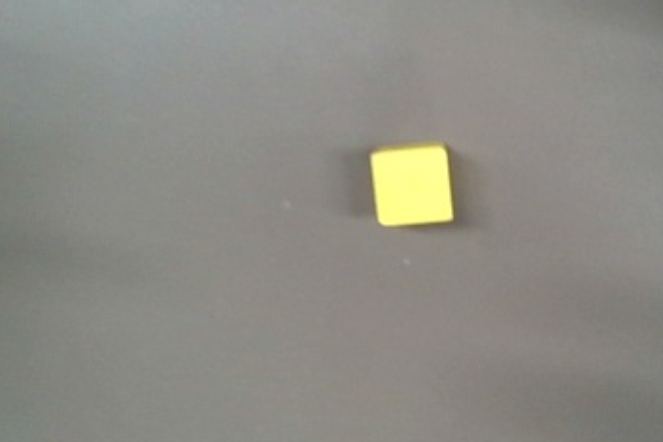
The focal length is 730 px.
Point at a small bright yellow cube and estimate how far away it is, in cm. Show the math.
Position in the image: (412, 180)
Edges: (408, 146), (415, 223)
Span in the image = √((415 − 408)² + (223 − 146)²) = 77 px
True span ≈ 5.2 cm
Distance = focal length × true span ÷ span in the image = 730 × 5.2 ÷ 77 = 49.3 cm
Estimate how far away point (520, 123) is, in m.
0.525
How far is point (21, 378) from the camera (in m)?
0.576
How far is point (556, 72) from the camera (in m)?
0.518
